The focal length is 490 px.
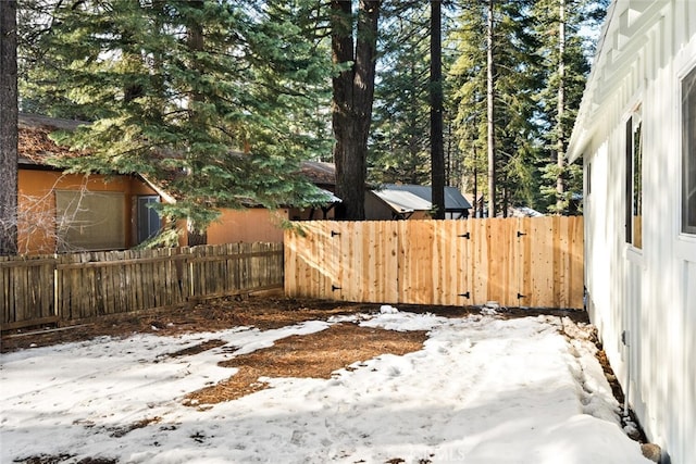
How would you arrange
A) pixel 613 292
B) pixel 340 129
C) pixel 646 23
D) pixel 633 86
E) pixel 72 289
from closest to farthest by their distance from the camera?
pixel 646 23
pixel 633 86
pixel 613 292
pixel 72 289
pixel 340 129

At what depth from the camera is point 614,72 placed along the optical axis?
12.4 feet

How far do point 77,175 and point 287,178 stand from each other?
16.7 ft

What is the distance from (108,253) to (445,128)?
97.1ft

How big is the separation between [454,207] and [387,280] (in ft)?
51.4

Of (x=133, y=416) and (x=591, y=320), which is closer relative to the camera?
(x=133, y=416)

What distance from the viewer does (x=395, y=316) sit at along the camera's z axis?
8156mm

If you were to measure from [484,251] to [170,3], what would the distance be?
682 centimetres

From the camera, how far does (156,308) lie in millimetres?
8344

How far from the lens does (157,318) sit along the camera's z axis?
8.00 metres

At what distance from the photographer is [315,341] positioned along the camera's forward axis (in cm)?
649

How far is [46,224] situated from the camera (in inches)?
386

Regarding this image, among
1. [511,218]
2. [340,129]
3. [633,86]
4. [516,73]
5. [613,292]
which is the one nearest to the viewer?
[633,86]

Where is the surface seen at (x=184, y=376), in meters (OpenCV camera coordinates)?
(-1.68, 1.49, 5.01)

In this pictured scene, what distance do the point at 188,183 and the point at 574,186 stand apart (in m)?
18.6

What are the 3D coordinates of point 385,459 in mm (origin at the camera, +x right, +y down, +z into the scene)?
(242, 1465, 3143)

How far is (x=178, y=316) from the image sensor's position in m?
8.24

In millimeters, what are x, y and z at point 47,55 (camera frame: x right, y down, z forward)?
(-6358, -3725, 10312)

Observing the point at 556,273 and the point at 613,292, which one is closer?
the point at 613,292

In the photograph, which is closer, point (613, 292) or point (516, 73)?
point (613, 292)

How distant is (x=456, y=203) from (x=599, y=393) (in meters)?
21.3

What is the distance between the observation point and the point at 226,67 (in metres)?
9.04

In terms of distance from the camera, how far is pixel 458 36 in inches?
808
